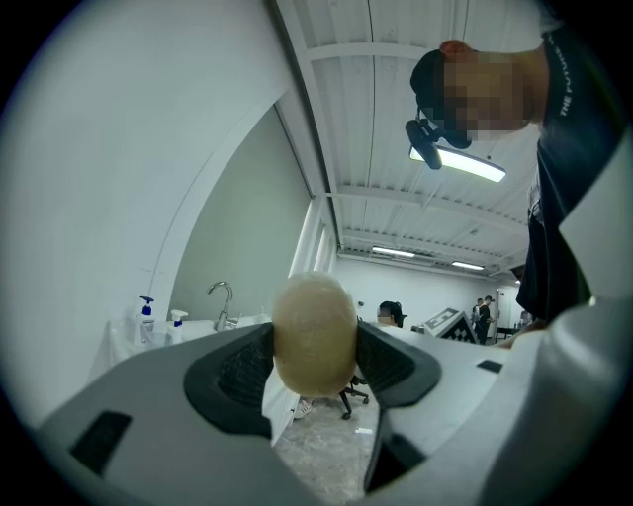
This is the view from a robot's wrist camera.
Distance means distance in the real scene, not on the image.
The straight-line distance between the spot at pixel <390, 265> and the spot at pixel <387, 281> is 53 cm.
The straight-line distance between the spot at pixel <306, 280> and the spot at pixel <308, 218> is 221 cm.
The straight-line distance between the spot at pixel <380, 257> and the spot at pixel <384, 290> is 104 cm.
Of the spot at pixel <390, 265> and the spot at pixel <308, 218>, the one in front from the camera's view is the spot at pixel <308, 218>.
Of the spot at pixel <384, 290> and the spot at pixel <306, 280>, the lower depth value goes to the spot at pixel <306, 280>.
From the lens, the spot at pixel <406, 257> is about 426 cm away.
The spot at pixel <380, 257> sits 458 cm from the camera.
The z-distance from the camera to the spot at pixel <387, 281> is 446 cm.
